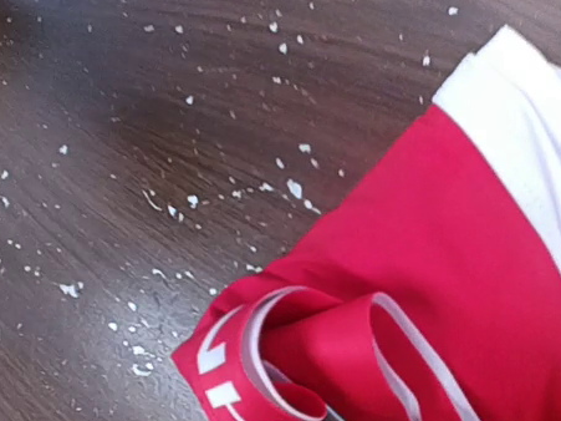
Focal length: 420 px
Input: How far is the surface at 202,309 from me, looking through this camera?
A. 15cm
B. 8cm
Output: A.
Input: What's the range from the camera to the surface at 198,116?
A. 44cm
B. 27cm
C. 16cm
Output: C.
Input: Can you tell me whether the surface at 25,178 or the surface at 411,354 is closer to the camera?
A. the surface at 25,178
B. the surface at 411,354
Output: B.
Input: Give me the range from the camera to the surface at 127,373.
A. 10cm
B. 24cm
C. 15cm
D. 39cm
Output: C.
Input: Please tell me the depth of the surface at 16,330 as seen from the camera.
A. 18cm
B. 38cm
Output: A.
